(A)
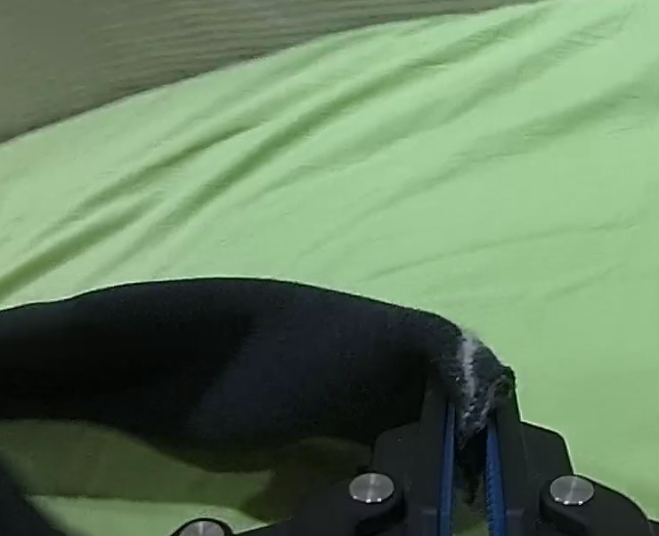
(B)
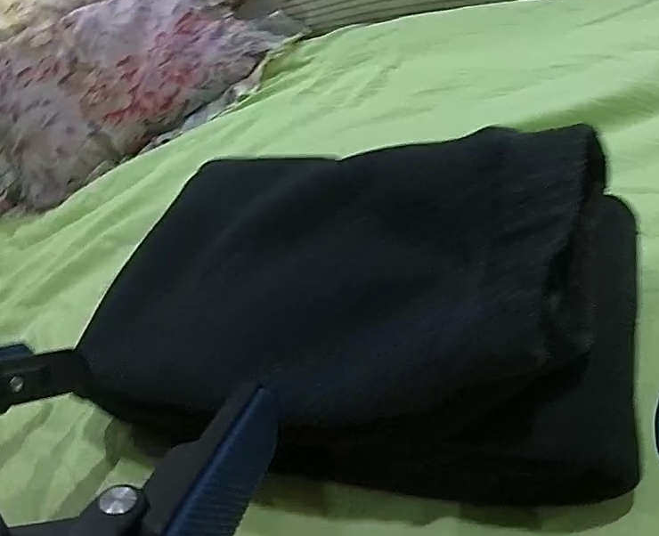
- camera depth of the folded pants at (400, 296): 0.17 metres
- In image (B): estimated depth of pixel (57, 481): 0.25 metres
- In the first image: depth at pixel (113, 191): 0.44 metres
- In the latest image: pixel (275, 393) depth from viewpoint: 0.17 metres
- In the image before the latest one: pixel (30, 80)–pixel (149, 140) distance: 0.25 metres
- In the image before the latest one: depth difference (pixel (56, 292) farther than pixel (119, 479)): 0.15 metres
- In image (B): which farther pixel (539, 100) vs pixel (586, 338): pixel (539, 100)
